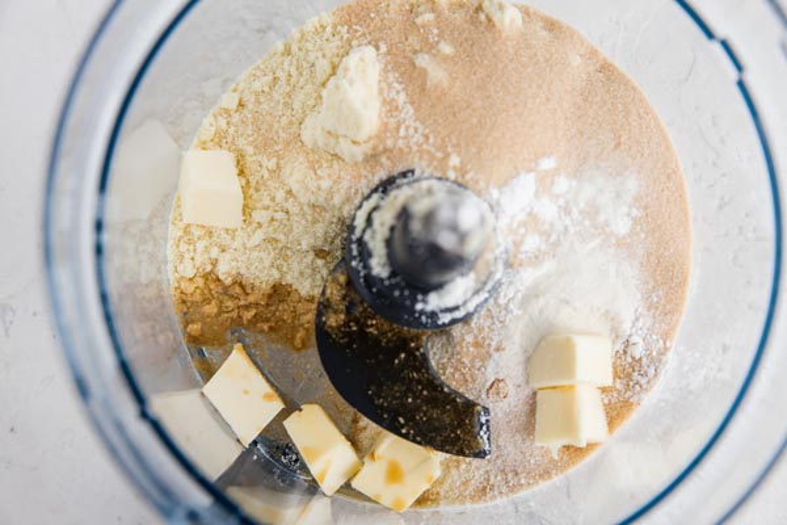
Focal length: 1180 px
Input: check: width of the black blade at 394,376 < 0.7 inches? Write 1 for yes and 0 for no.
Output: 0
Input: check: width of the butter cube at 243,395 < 1.3 inches? Write 1 for yes and 0 for no.
Output: 1
Input: What's the depth to the black blade at 394,376?
Output: 12.5 inches
